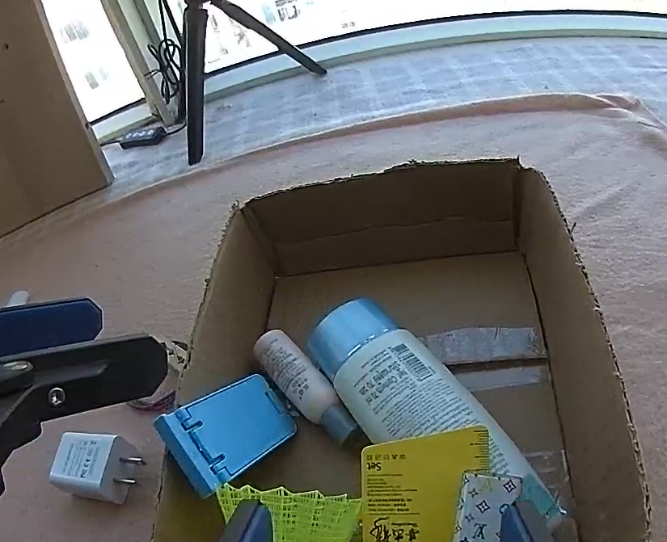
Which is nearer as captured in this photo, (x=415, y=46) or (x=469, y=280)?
(x=469, y=280)

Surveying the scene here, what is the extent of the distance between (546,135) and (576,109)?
0.194 feet

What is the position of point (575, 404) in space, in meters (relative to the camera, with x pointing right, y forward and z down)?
(0.104, 0.191, 0.054)

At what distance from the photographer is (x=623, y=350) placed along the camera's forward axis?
229 mm

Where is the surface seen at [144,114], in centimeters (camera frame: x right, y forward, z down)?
(-24.7, 60.4, -21.5)

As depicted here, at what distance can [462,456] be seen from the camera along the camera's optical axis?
0.17 meters

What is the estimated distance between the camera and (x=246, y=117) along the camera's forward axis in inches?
20.95

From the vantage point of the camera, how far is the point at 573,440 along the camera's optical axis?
188 mm

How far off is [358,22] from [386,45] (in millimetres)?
55

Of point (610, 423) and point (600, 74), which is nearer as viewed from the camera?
point (610, 423)

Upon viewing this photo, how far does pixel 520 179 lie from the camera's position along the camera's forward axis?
0.26m

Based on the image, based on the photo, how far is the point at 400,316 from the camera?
274 millimetres

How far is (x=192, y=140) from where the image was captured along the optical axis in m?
0.48

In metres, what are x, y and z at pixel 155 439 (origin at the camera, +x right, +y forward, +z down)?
(-0.105, 0.265, 0.092)

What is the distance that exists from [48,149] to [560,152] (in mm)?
511

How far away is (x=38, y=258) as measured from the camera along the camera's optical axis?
0.46 meters

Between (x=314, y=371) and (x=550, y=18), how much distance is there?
570 millimetres

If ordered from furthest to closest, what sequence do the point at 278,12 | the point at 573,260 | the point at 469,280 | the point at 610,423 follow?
the point at 278,12
the point at 469,280
the point at 573,260
the point at 610,423

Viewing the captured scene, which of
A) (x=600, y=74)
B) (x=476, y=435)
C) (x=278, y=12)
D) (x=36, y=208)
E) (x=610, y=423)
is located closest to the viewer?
(x=610, y=423)

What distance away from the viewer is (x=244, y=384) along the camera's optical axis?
22.8cm

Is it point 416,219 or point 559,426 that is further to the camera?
point 416,219

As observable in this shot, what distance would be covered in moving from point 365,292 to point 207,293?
97 mm

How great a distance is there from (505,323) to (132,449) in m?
0.22
